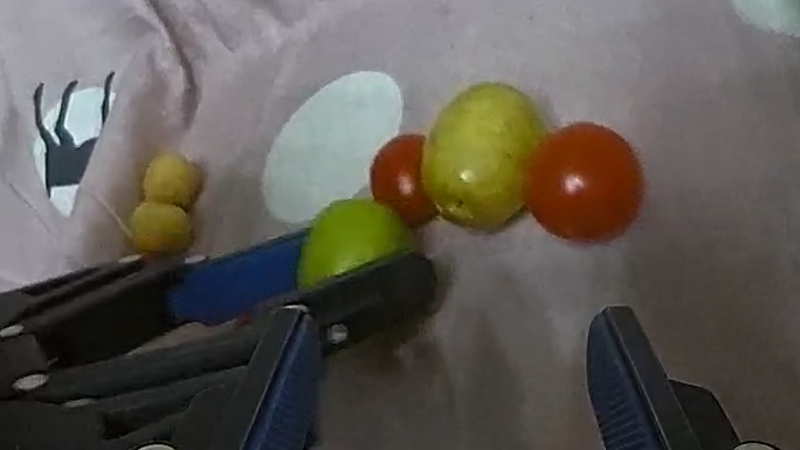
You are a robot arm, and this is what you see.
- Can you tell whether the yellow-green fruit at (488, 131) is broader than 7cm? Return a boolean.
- False
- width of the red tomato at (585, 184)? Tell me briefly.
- Width-wise, the red tomato at (585, 184) comes in at 3.1cm.
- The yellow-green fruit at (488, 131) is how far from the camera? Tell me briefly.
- From where the picture was taken, the yellow-green fruit at (488, 131) is about 19.9cm away.
